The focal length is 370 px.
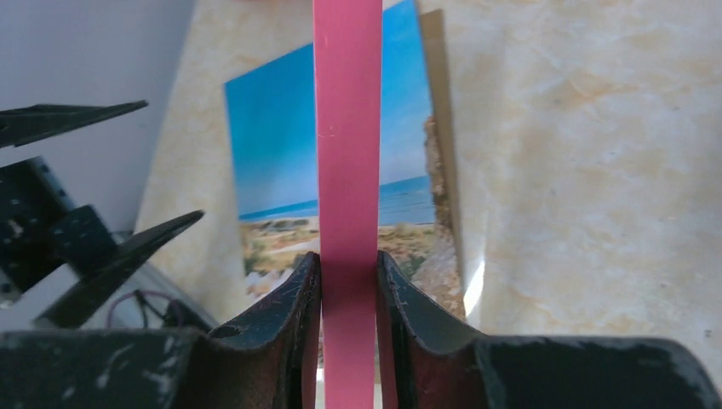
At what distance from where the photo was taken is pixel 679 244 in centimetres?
29.5

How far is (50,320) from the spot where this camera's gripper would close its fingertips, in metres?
0.198

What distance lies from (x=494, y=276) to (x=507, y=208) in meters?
0.068

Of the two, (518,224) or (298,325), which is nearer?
(298,325)

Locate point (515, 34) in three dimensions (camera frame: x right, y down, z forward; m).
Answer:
(0.149, -0.167, 0.353)

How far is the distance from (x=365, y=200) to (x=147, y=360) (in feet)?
0.305

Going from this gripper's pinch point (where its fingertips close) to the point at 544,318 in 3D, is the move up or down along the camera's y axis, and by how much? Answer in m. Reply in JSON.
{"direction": "down", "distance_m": 0.084}

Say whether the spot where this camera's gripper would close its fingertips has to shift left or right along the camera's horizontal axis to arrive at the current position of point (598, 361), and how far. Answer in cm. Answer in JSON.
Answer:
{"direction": "right", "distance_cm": 2.5}

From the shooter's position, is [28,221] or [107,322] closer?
[28,221]

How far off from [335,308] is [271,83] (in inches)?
18.28

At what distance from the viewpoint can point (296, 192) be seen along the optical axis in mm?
474

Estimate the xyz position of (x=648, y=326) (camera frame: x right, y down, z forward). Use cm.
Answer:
(24.0, 10.0, 30.4)

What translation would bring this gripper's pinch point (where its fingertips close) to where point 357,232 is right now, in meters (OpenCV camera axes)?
(0.003, -0.012, -0.025)

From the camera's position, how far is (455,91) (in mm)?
380

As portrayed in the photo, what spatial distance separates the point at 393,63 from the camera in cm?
40.9

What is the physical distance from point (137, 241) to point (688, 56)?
0.459 metres

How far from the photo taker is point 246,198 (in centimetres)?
51.6

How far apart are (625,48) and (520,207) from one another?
0.525 ft

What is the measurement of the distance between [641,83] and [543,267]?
0.581 feet

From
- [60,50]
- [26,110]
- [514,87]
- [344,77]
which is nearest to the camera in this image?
[344,77]

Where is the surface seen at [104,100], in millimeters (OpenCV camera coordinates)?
(-410, -169, 580)

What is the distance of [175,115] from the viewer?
0.595 metres

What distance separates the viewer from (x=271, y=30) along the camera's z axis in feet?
1.636

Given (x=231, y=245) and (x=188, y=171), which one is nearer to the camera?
(x=231, y=245)

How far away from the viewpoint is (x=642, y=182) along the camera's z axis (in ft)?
1.004

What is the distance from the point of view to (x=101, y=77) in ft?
1.849

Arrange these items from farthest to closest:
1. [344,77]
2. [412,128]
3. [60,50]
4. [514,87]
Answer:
1. [60,50]
2. [412,128]
3. [514,87]
4. [344,77]
